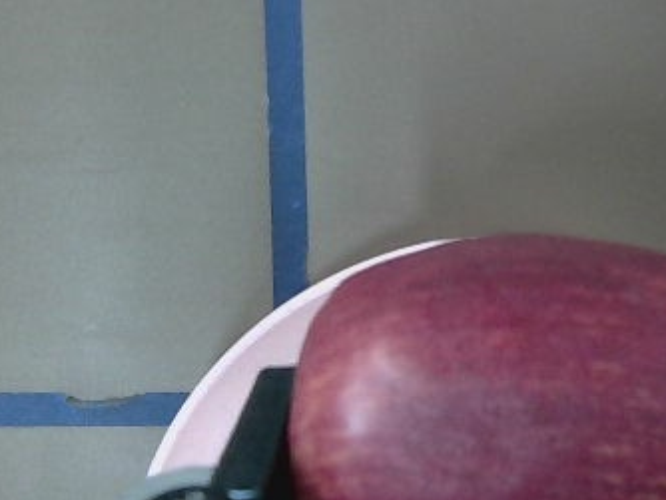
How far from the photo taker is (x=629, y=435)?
12.0cm

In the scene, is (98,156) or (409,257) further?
(98,156)

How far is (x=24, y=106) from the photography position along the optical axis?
261 millimetres

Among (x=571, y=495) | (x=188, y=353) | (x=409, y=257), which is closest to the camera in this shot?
(x=571, y=495)

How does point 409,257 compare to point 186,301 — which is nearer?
point 409,257

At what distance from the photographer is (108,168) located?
0.856 feet

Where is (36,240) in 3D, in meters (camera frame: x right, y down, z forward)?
(-0.080, -0.003, 0.268)

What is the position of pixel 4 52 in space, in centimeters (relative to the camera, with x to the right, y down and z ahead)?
(-8.7, -5.3, 25.9)

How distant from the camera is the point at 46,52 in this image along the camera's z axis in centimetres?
25.7

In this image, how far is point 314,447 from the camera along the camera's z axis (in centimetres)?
13.1

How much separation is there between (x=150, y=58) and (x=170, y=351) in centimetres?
8.0

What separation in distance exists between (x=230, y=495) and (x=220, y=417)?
0.128 meters

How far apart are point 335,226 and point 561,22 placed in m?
0.081

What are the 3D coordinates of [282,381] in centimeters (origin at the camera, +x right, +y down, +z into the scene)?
(-0.8, 2.0, 14.8)

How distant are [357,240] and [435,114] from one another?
0.040 metres

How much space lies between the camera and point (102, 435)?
10.85 inches

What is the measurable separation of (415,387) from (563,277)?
28mm

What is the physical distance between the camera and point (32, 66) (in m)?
0.258

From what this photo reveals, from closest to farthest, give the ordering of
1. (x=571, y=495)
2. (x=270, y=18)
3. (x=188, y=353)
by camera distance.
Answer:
1. (x=571, y=495)
2. (x=270, y=18)
3. (x=188, y=353)

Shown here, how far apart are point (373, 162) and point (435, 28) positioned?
1.54 inches

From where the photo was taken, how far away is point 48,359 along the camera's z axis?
0.274 metres

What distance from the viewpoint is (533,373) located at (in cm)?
12.4

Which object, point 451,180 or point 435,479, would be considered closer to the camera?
point 435,479
